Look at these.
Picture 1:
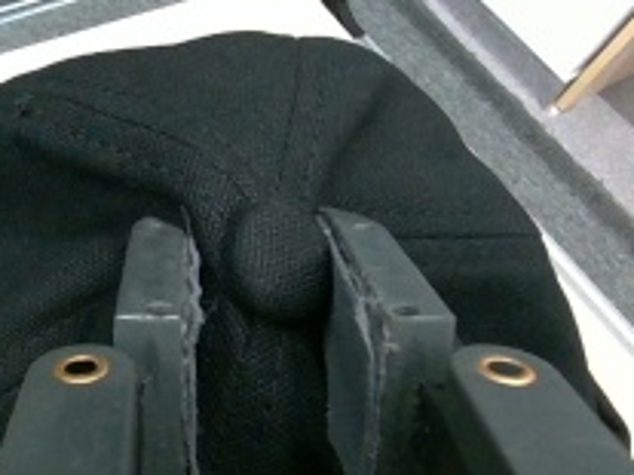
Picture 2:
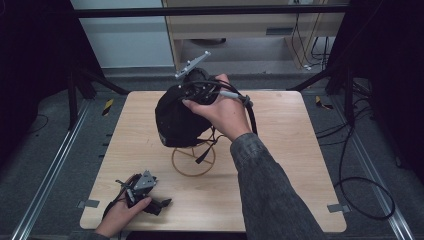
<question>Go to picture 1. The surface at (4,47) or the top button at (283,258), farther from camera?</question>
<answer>The surface at (4,47)</answer>
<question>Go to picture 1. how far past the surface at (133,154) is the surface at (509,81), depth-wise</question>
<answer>59.4 inches</answer>
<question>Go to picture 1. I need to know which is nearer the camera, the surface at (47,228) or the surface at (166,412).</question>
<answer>The surface at (166,412)</answer>
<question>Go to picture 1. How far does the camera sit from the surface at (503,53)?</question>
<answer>63.7 inches</answer>
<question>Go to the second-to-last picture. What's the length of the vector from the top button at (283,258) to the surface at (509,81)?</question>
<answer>63.9 inches</answer>
